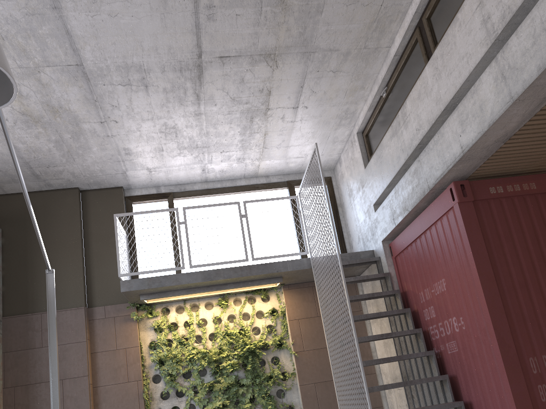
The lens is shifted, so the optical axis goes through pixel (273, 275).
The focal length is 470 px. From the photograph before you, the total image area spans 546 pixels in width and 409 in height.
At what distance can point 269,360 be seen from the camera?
24.0ft

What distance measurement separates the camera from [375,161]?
21.1ft

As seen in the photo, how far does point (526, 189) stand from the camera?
4.85 metres

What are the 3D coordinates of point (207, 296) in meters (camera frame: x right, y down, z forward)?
(-1.04, 0.35, 7.42)

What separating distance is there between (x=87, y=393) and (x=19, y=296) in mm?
1785

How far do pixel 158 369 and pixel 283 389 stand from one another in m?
1.92

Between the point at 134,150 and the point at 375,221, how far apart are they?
363cm

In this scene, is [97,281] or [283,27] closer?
[283,27]

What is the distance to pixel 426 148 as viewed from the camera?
501cm

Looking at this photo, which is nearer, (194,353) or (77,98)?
(77,98)

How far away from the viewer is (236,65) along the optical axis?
5.42m

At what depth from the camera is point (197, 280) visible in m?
6.52

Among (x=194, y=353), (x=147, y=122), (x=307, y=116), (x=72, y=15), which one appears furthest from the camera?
(x=194, y=353)

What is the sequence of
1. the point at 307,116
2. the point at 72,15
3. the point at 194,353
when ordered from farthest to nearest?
the point at 194,353, the point at 307,116, the point at 72,15

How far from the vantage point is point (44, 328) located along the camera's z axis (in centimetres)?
684

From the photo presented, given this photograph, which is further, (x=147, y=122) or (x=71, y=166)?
(x=71, y=166)

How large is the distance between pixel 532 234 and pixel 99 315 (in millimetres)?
5849

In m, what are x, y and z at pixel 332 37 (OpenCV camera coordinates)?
(0.67, -2.66, 5.22)

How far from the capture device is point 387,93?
597 centimetres

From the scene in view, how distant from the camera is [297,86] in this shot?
5.95 meters

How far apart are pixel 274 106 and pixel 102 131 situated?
2319 millimetres

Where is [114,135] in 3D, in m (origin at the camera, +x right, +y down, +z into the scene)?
(-2.15, -1.89, 6.34)

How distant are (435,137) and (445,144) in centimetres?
22
